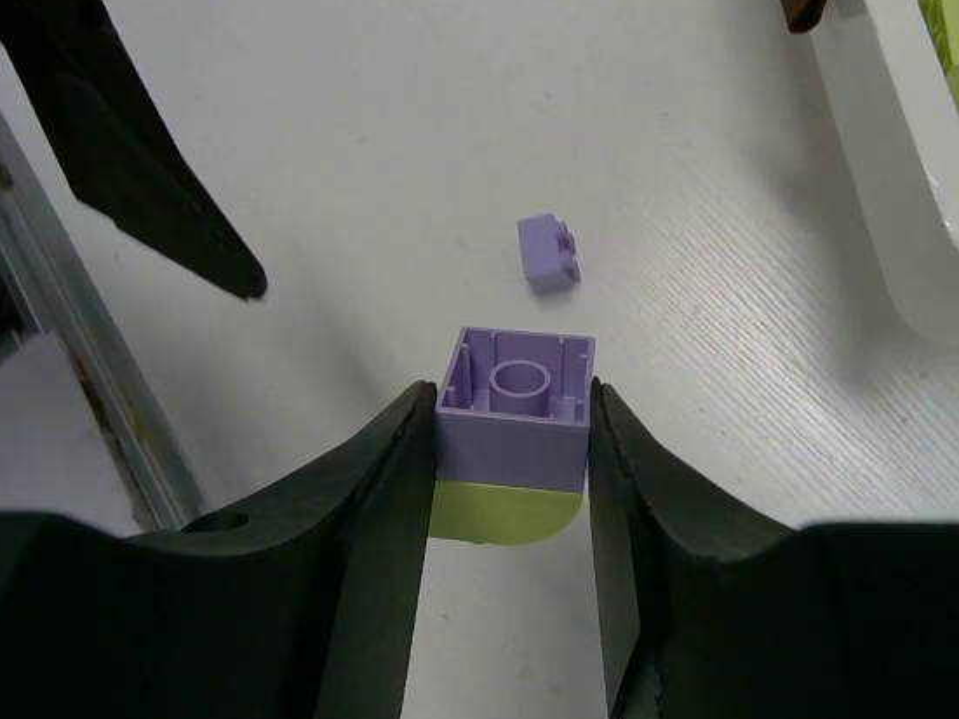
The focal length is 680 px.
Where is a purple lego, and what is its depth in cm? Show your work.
Pixel: (514, 396)
Edges: (507, 484), (520, 333)
Span in the image = sqrt((520 - 507)^2 + (484 - 333)^2) = 152 px
Physical span ≈ 3.5 cm
Distance = focal length * physical span / span in the image = 680 * 3.5 / 152 = 15.7 cm
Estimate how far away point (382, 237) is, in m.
0.408
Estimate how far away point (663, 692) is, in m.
0.069
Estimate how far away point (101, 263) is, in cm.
46.3
